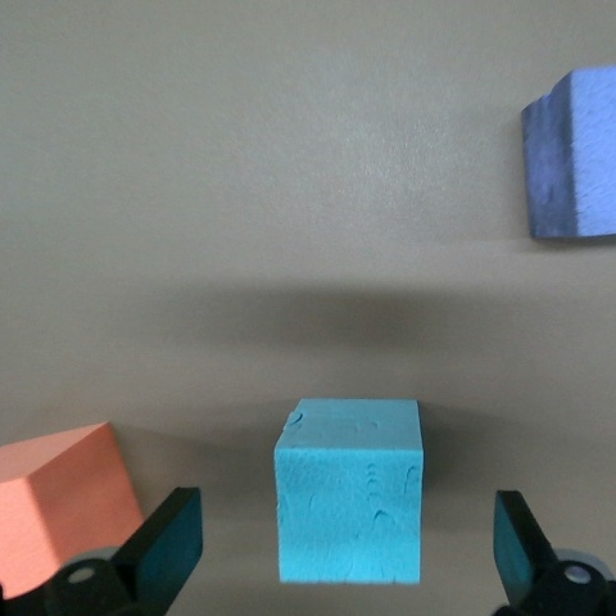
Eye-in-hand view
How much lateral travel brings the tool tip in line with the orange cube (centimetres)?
left: 12.7 cm

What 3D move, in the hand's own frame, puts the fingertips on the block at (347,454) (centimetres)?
left: 0.3 cm, up: 0.5 cm, forward: 3.0 cm

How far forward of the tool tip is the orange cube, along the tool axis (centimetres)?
about 3.8 cm

